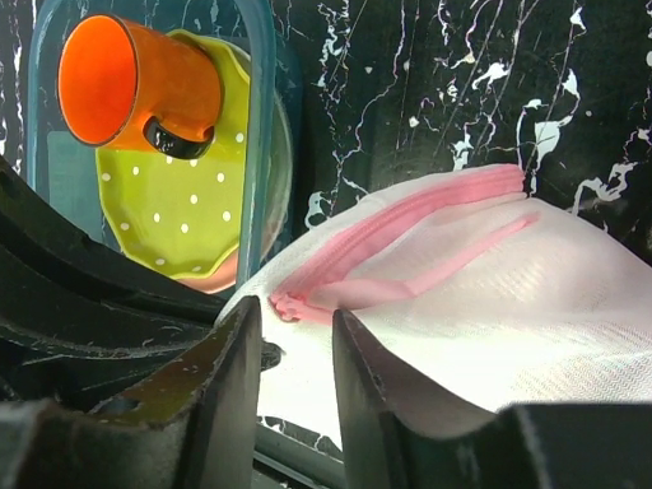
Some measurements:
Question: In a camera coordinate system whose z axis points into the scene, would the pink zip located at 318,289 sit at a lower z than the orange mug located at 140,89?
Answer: yes

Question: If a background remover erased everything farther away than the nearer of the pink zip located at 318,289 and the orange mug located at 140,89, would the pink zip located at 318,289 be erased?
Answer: no

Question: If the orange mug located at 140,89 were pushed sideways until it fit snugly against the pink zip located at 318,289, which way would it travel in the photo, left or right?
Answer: right

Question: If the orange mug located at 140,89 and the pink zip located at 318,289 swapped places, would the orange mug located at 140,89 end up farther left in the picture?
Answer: no

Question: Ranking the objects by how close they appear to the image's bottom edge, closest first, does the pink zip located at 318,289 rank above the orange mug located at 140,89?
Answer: yes

